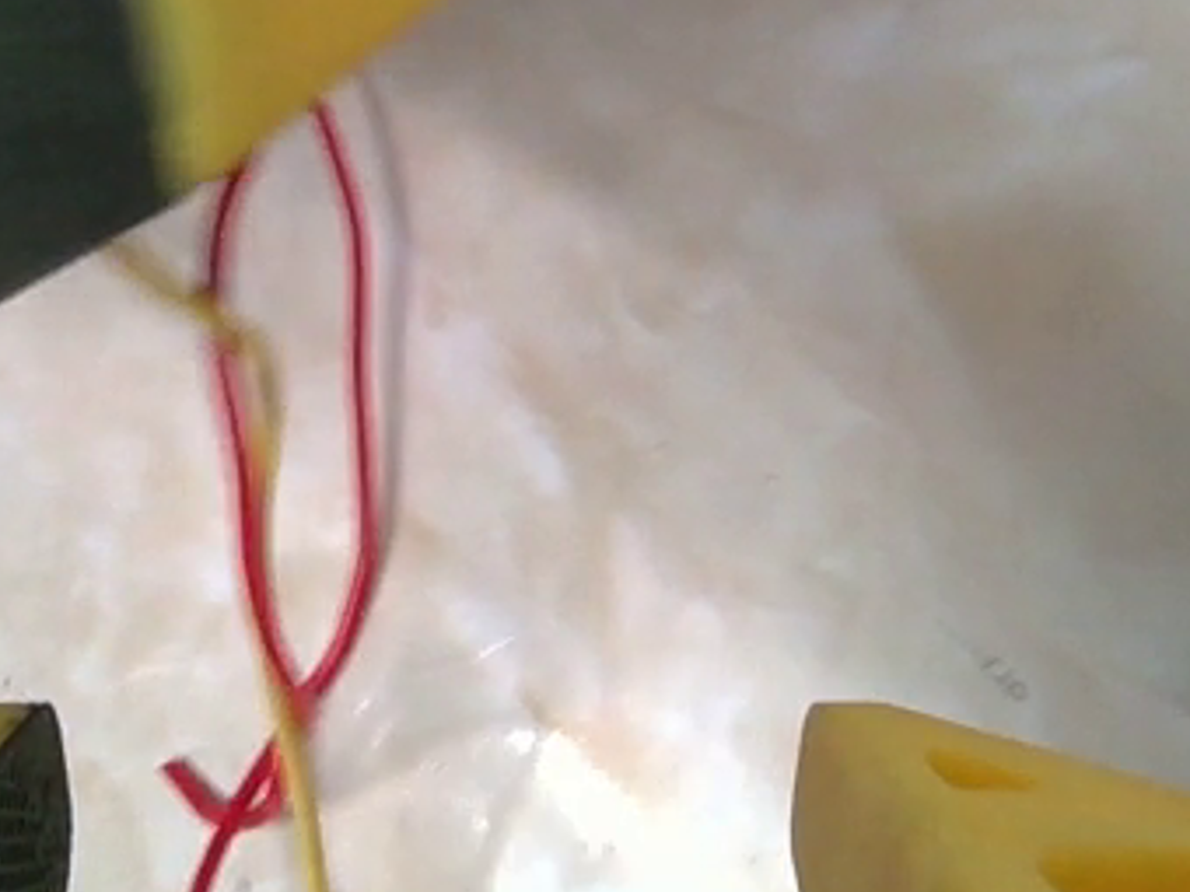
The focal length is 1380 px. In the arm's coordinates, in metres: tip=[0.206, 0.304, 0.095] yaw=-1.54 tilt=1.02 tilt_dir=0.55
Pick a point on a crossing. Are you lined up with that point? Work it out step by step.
Crossing: pixel (222, 306)
Spot straight below the gripper: (892, 784)
Offset right in the picture ~ -0.109 m
Offset up in the picture ~ 0.080 m
Picture right, in the arm's axes = (cos(yaw), sin(yaw)) = (cos(-1.54), sin(-1.54)) = (0.031, -1.000)
Picture up, in the arm's axes = (-sin(yaw), cos(yaw)) = (1.000, 0.031)
Move = offset right * picture right + offset up * picture up = -0.109 * (0.031, -1.000) + 0.080 * (1.000, 0.031) = (0.077, 0.111) m
Target = tip + move = (0.206, 0.304) + (0.077, 0.111) = (0.283, 0.415) m
Distance to move = sqrt(0.077**2 + 0.111**2) = 0.135 m
Lined up (within 0.02 m)? 0.135 >= 0.02, so no
